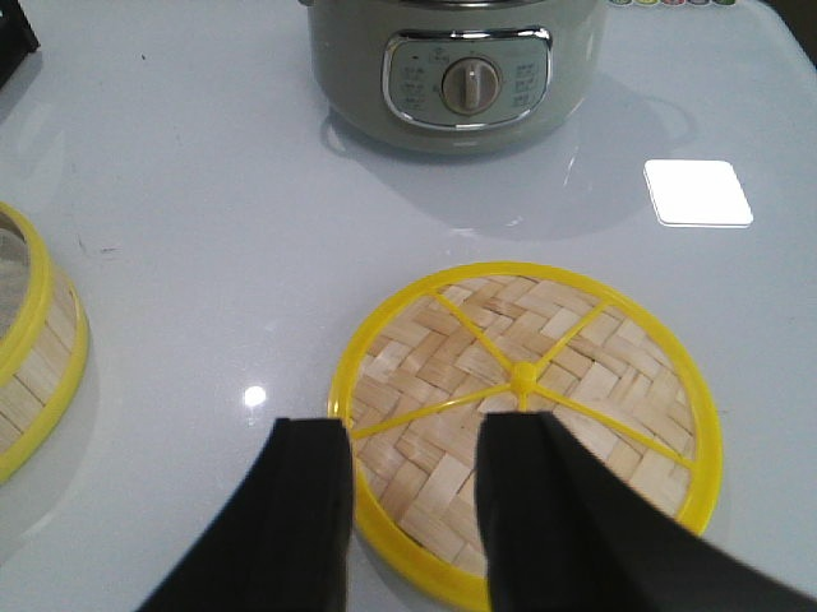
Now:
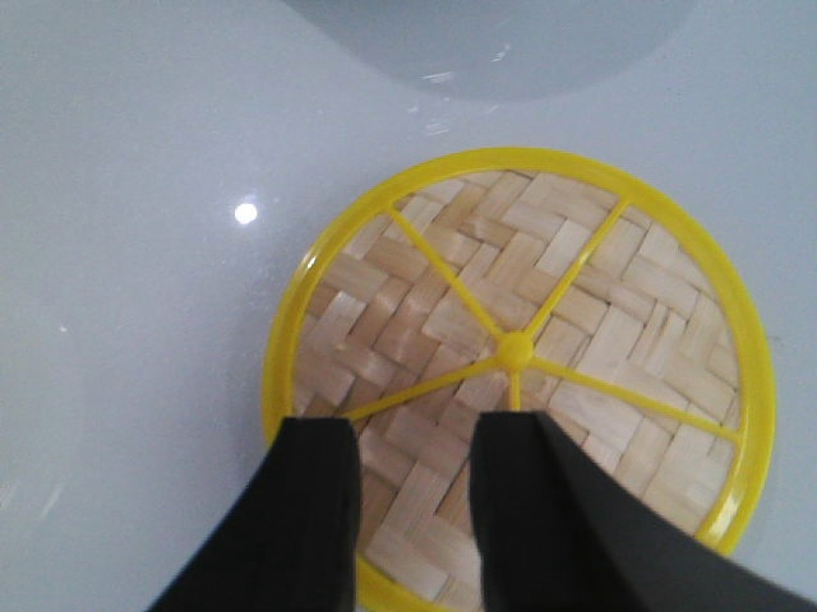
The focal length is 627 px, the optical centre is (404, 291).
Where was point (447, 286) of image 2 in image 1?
[474, 338]
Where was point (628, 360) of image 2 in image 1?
[608, 398]
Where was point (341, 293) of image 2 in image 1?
[394, 341]
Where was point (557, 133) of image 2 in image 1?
[556, 263]
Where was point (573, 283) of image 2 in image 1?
[567, 344]
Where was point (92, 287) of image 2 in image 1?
[199, 331]
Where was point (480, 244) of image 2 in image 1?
[499, 315]
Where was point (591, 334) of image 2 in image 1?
[580, 378]
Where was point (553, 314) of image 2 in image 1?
[552, 361]
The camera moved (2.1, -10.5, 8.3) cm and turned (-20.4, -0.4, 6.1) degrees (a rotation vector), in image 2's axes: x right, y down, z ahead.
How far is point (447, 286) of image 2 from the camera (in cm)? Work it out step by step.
In image 1: (474, 338)
Lens distortion: small
With the camera's turn undone = (474, 338) rotated by (20.4, 0.4, -6.1) degrees = (474, 102)
Disparity in y = 102 - 286 = -184 px
Pixels from centre = 102 - 291 = -189 px
Depth = (focal length · move down - pixels from centre · move ahead) / disparity = (627 · (-10.5) - (-189) · 8.3) / (-184) = (-6583.5 - (-1568.7)) / (-184) = -5014.8 / (-184) = 27.3 cm
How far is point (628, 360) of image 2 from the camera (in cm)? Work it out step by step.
In image 1: (608, 398)
Lens distortion: small
With the camera's turn undone = (608, 398) rotated by (20.4, 0.4, -6.1) degrees = (613, 150)
Disparity in y = 150 - 360 = -210 px
Pixels from centre = 150 - 291 = -141 px
Depth = (focal length · move down - pixels from centre · move ahead) / disparity = (627 · (-10.5) - (-141) · 8.3) / (-210) = (-6583.5 - (-1170.3)) / (-210) = -5413.2 / (-210) = 25.8 cm
